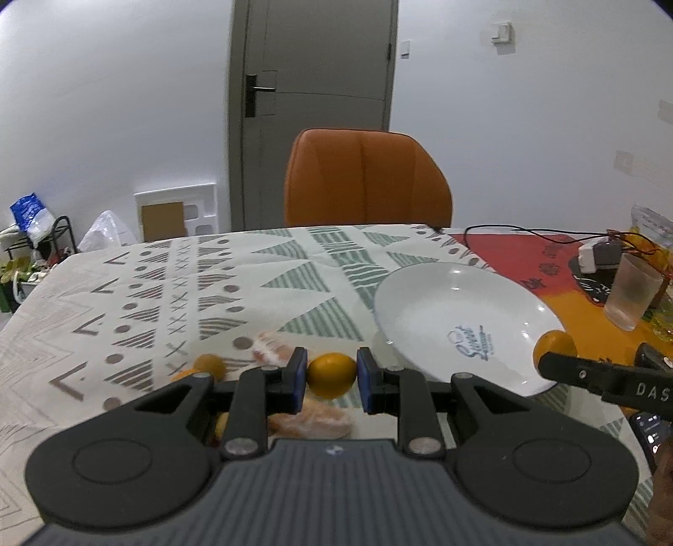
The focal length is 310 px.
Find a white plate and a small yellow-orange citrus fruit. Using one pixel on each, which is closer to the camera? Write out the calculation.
White plate: at (425, 303), depth ≈ 33.1 cm
Small yellow-orange citrus fruit: at (332, 373), depth ≈ 12.9 cm
Comparison: 12.9 < 33.1
Closer to the camera: small yellow-orange citrus fruit
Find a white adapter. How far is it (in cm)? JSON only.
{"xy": [597, 256], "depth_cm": 44.5}
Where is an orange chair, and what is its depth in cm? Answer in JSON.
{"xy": [366, 177], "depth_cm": 79.2}
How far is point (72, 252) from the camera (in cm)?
134.5
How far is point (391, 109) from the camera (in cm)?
156.5
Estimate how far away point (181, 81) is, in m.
1.185
